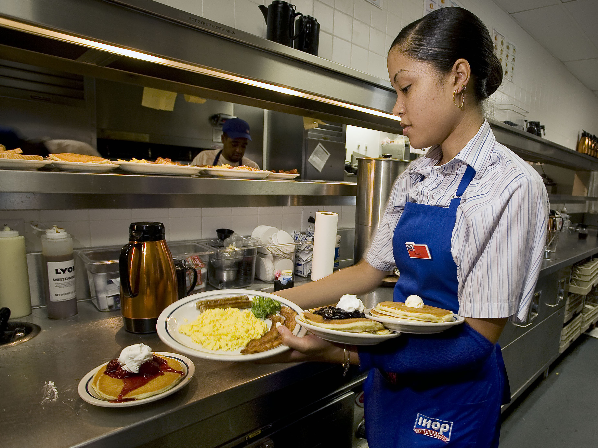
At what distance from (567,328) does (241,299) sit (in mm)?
3435

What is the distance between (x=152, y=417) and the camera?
0.84 metres

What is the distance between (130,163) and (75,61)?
16.3 inches

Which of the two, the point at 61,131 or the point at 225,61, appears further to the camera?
the point at 61,131

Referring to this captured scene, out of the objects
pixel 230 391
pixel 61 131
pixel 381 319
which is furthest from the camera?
pixel 61 131

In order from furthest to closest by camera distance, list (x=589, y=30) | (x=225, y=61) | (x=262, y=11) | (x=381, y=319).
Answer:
1. (x=589, y=30)
2. (x=262, y=11)
3. (x=225, y=61)
4. (x=381, y=319)

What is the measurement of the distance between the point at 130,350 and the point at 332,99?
1.23 m

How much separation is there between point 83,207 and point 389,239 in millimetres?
1229

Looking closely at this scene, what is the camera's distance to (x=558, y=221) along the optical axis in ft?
10.1

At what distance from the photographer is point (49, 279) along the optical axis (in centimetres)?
130

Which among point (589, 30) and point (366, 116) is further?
point (589, 30)

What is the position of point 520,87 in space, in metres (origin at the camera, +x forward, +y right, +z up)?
(4.05, 2.51, 1.55)

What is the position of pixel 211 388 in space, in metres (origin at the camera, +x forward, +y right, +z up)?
(0.96, -0.23, -0.44)

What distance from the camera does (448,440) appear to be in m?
1.02

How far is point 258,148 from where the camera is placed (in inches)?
115

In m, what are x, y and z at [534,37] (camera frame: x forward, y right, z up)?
(4.11, 2.71, 2.14)

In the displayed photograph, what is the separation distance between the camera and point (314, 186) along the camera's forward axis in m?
1.82

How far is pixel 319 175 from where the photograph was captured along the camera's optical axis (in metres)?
2.46

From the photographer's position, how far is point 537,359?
2.78m

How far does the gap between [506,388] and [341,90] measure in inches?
52.5

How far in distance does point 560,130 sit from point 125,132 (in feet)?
18.6

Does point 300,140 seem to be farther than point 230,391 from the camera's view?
Yes

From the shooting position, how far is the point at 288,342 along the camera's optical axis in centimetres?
91
